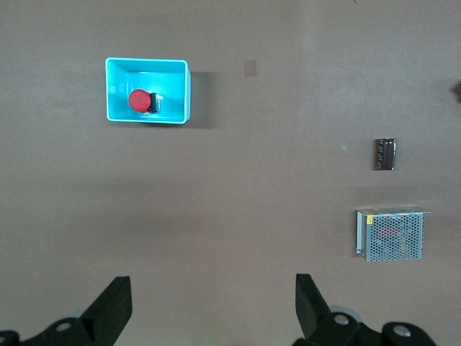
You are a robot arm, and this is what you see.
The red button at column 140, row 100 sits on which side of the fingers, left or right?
Left.
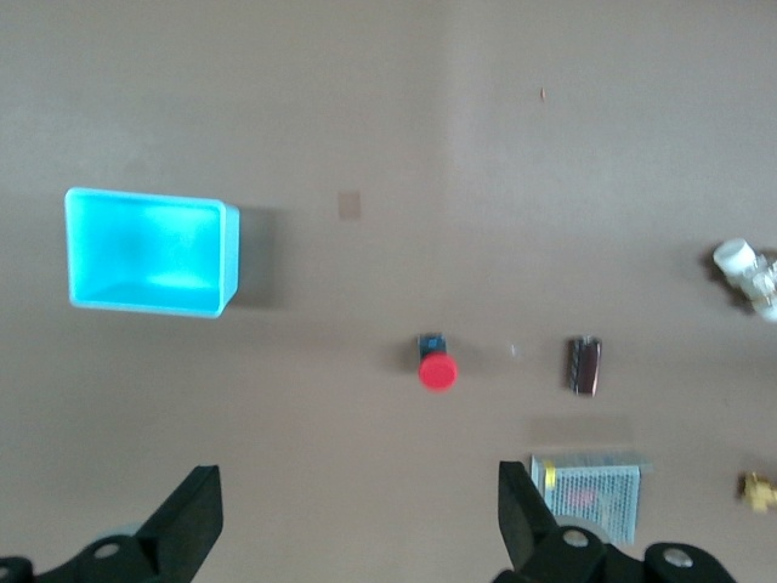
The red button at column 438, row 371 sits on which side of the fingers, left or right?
Right.
